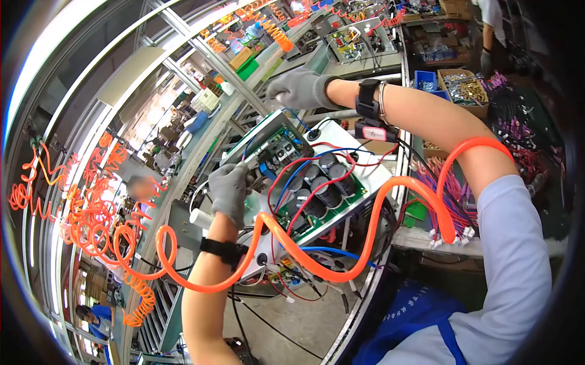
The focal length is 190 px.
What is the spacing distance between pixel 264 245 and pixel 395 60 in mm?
1251

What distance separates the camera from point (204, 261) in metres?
0.231

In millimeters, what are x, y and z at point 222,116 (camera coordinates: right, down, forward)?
(-300, -266, 779)

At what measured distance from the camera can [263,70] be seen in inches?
35.42

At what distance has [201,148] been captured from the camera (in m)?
0.712

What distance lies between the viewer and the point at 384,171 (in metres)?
0.322

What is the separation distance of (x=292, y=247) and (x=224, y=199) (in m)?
0.184

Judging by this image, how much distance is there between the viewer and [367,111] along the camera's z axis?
0.221 m

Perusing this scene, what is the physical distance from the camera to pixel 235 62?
0.787 metres

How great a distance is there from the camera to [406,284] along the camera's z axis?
491 mm

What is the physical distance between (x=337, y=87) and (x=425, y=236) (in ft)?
1.443

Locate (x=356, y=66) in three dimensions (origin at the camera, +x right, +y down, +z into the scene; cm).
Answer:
(46.0, -74.7, 107.7)

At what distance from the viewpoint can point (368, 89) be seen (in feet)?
0.679

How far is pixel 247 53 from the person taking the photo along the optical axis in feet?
2.693

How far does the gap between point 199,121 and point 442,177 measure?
0.955 metres

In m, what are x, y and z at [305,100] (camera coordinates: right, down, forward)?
(0.025, -0.119, 0.281)
